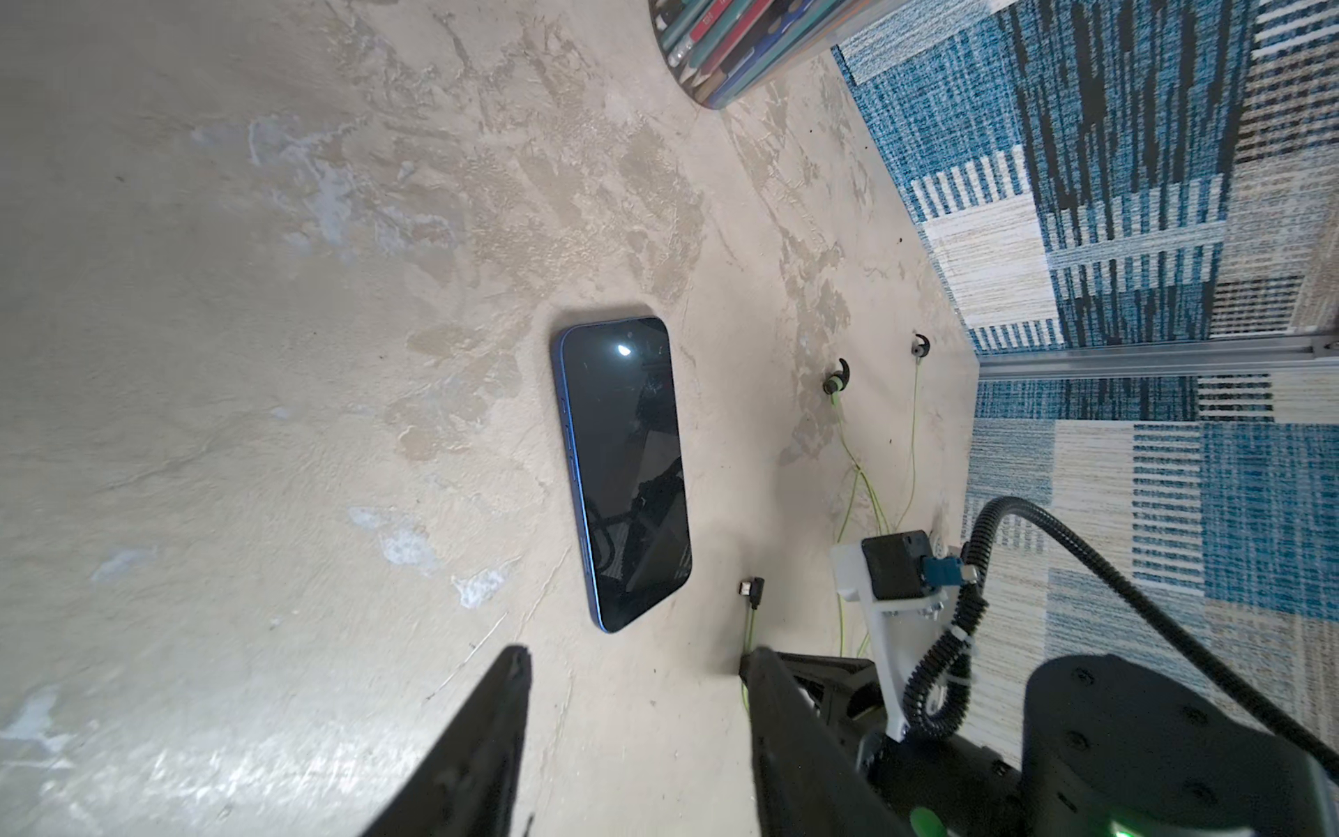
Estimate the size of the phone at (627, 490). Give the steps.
Real size: about 14.3 cm
Edge pixels: (607, 322), (643, 612)
Apparent size = sqrt((643 - 607)^2 + (612 - 322)^2) = 292 px
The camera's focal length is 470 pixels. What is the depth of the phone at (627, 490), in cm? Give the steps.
Distance = focal length * real size / apparent size = 470 * 14.3 / 292 = 23.0 cm
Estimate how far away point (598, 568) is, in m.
0.227
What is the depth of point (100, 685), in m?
0.122
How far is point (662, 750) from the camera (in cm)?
26.5
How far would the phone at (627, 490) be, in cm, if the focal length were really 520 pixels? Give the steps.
Distance = focal length * real size / apparent size = 520 * 14.3 / 292 = 25.5 cm
